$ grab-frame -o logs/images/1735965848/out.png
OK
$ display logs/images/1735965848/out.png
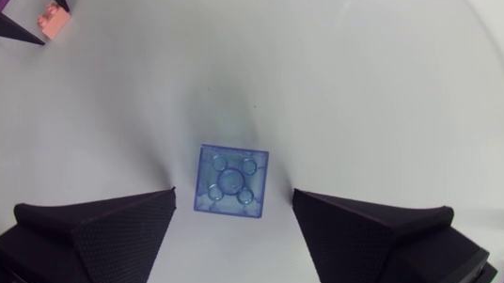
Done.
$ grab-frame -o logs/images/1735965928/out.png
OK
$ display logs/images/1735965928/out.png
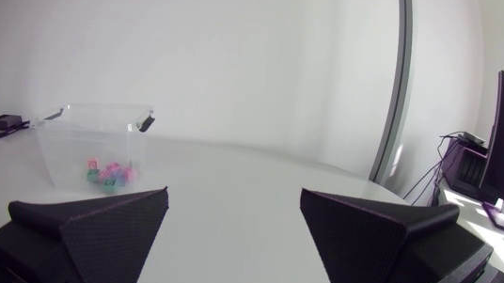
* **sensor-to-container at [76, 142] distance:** 12.4 inches
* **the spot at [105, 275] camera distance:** 2.0 inches
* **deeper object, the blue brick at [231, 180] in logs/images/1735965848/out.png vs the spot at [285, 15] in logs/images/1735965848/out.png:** The spot at [285, 15] in logs/images/1735965848/out.png
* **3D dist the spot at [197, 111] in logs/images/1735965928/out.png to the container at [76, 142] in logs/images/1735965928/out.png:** 19.0 inches
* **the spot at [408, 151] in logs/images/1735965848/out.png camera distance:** 5.1 inches
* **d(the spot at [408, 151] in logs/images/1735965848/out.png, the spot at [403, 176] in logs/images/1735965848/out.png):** 0.8 inches
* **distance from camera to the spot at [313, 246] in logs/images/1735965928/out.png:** 14.2 inches
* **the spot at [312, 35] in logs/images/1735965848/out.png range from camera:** 5.4 inches
